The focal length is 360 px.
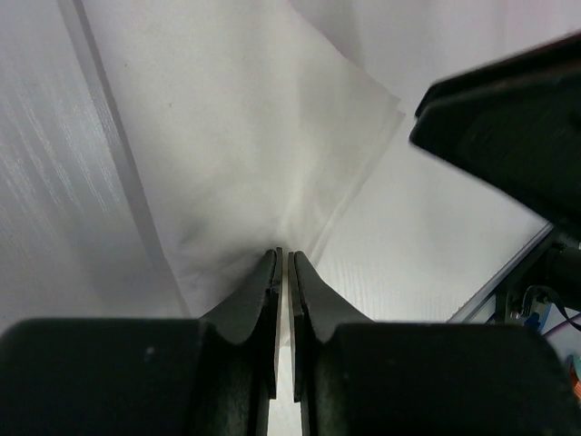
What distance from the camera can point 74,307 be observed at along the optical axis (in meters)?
0.112

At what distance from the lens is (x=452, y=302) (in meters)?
0.281

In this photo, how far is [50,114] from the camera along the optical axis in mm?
98

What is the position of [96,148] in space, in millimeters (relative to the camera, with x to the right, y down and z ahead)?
(-59, -22, 107)

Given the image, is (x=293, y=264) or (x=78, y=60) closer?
(x=78, y=60)

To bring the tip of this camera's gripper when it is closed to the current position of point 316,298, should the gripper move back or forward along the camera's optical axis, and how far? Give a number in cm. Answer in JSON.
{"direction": "back", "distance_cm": 5.5}

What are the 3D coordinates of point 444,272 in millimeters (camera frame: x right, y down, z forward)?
(113, 38, 262)

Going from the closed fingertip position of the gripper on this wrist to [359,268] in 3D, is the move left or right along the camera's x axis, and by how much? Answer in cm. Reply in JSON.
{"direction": "right", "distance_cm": 4.1}

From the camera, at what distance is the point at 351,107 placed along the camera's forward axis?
16.9 centimetres

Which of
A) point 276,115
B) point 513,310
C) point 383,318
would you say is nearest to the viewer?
point 276,115

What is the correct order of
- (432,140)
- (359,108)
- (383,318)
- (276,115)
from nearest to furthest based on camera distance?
(432,140)
(276,115)
(359,108)
(383,318)

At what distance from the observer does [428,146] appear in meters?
0.100

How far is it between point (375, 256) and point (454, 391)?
0.178 metres

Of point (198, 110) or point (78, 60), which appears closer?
point (78, 60)

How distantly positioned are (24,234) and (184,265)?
0.164ft

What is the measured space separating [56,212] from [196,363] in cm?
9.4

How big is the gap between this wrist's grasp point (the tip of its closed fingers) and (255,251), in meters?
0.013

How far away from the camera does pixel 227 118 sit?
130 mm

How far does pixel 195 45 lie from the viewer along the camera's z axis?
117mm

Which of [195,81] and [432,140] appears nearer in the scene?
[432,140]

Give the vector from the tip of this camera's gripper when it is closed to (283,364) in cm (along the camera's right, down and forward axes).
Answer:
(-0.1, 5.4, 2.8)

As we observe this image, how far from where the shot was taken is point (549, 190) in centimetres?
9.4

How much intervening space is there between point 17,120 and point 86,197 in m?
0.026

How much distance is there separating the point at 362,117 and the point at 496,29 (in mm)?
139

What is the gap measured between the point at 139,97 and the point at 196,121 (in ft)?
0.065

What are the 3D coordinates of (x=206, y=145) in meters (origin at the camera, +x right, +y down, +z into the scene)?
(-0.030, -0.027, 0.127)

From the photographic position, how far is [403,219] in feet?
0.702
